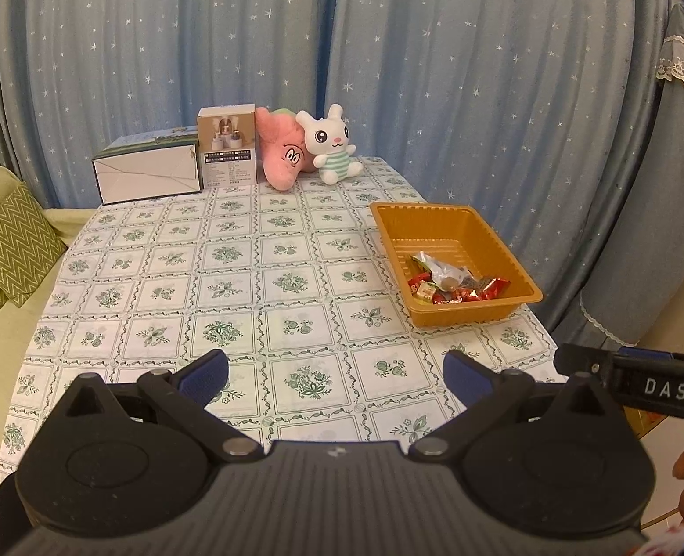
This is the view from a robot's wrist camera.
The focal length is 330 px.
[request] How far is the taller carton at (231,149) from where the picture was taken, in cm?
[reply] Approximately 70.2 cm.
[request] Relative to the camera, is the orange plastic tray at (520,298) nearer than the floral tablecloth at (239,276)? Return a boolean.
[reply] True
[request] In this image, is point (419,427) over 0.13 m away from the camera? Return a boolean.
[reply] True
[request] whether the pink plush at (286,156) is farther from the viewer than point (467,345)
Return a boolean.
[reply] True
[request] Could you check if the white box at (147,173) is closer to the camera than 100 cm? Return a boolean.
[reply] True
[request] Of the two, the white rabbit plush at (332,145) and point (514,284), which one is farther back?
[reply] The white rabbit plush at (332,145).
